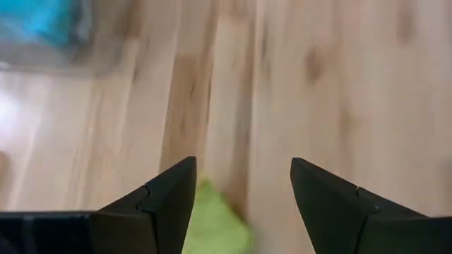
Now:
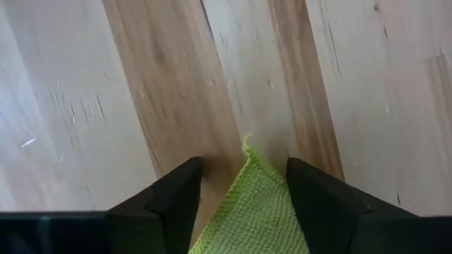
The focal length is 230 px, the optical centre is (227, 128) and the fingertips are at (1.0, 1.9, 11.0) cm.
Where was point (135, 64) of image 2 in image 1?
[171, 127]
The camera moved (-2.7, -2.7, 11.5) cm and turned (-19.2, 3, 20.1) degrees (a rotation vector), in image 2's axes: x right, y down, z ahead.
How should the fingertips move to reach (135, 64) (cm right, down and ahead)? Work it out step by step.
In image 1: (171, 127)
Lens distortion: too large to triangulate
Estimated depth ≈ 10.5 cm
Right of the camera = (x - centre x) * depth / focal length = (135 - 227) * 10.5 / 230 = -4.2 cm
Down from the camera = (y - centre y) * depth / focal length = (64 - 128) * 10.5 / 230 = -2.9 cm
From the fingertips = (right, down, depth) - fingertips = (-4.2, -2.9, 10.5) - (1.0, 1.9, 11.0) = (-5.2, -4.8, -0.5) cm
Would the fingertips close on that exact spot? no
